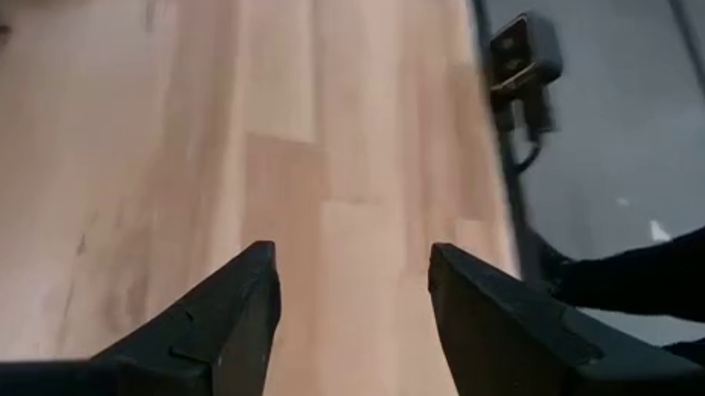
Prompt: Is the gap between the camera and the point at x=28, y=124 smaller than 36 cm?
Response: yes

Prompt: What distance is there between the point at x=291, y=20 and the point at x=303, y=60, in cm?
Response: 3.1 cm

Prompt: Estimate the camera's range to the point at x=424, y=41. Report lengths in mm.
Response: 371 mm

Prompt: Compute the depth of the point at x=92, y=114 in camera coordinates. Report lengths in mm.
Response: 242 mm

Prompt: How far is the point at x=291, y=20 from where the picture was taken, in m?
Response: 0.322 m

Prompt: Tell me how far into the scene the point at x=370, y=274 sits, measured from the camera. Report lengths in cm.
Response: 28.4 cm

